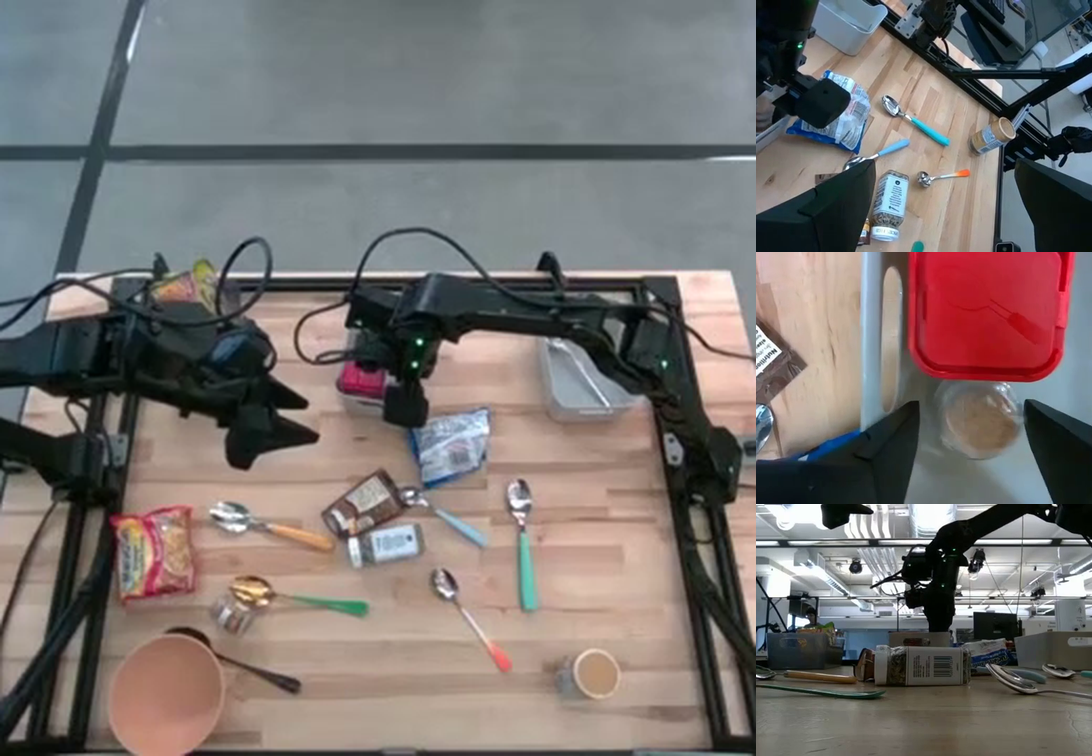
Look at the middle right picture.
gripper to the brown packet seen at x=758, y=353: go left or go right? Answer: left
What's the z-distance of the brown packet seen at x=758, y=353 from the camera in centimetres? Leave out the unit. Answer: 15.7
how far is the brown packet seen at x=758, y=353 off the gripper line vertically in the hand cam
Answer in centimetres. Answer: 1.3 up
